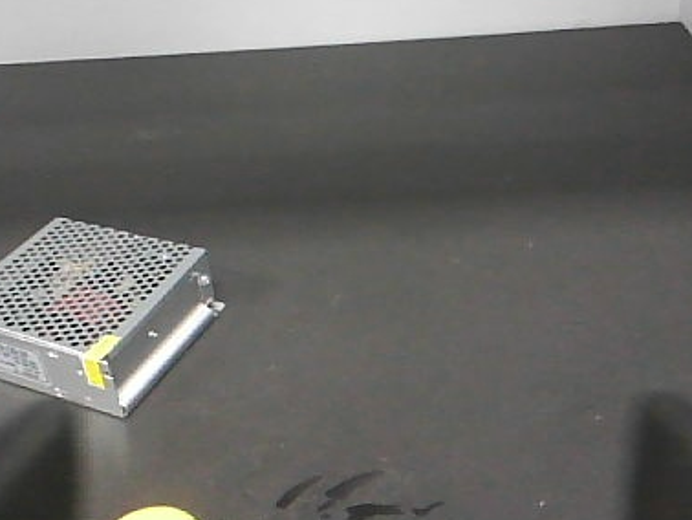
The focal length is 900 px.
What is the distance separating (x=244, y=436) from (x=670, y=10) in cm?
59.4

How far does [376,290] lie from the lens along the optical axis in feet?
1.752

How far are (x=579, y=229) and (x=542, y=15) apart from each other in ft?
1.087

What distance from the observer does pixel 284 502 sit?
0.413 meters

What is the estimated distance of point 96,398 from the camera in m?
0.464

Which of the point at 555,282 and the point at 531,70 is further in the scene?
the point at 531,70

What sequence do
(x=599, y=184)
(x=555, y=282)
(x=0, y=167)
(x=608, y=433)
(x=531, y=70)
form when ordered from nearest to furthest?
(x=608, y=433)
(x=555, y=282)
(x=599, y=184)
(x=0, y=167)
(x=531, y=70)

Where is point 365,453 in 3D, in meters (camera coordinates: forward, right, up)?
(0.433, 0.009, -0.092)

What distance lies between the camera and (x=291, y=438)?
44.5 centimetres

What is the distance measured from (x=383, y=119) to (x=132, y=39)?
0.924ft

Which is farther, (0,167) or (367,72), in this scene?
(367,72)

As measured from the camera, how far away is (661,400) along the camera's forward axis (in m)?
0.445

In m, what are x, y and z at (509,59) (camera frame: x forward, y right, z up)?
(0.783, 0.142, 0.174)

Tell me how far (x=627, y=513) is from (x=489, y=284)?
0.556 feet

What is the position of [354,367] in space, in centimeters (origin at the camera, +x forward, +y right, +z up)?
(48.2, 0.4, -5.7)

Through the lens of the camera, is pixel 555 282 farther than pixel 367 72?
No

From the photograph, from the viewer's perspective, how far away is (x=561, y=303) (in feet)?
1.674

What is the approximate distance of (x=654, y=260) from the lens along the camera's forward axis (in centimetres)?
53.4

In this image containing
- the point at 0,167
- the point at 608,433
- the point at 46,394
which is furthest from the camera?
the point at 0,167

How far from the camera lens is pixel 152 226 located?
0.611 m

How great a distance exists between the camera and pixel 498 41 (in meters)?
0.817

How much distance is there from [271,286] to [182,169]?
171mm

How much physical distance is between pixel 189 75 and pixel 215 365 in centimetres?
39.1
